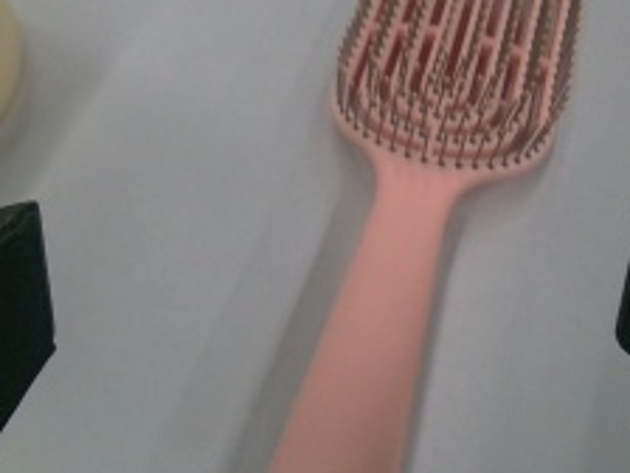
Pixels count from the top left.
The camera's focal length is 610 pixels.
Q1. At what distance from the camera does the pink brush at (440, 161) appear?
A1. Maybe 17.8cm.

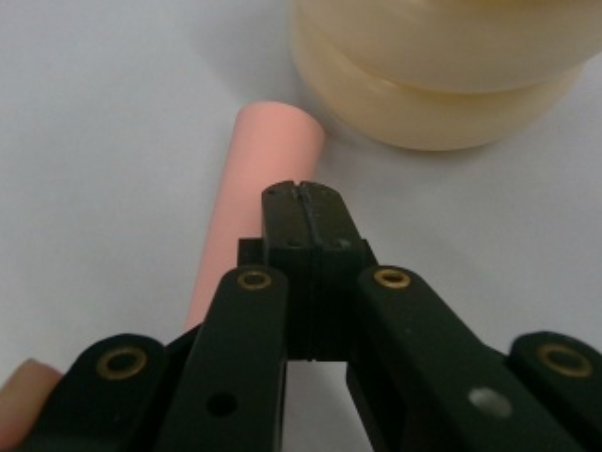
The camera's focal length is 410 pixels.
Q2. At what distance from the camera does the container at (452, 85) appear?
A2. Maybe 11.4cm.

